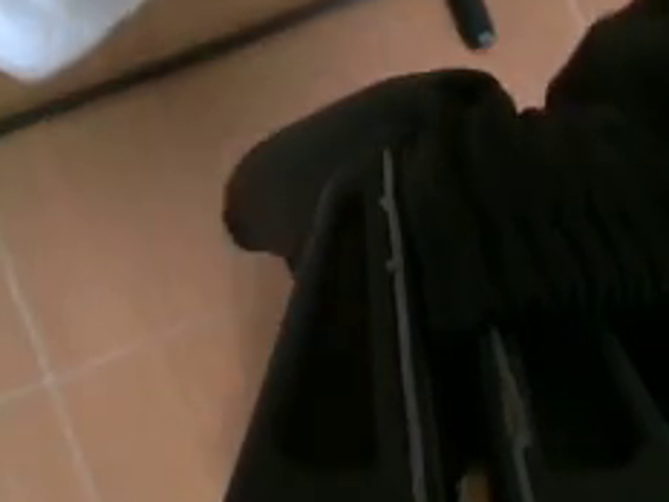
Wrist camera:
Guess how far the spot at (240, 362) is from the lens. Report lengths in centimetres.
Around 120.4 cm.

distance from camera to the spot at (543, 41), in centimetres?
Looks like 122.7 cm.

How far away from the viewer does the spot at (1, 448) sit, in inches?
The camera is 47.0 in from the spot at (1, 448).

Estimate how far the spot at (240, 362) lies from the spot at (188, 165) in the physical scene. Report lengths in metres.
Close to 0.261 m.

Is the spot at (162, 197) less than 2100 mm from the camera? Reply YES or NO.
YES

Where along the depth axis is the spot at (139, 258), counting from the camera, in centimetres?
Somewhere near 121.5 cm.

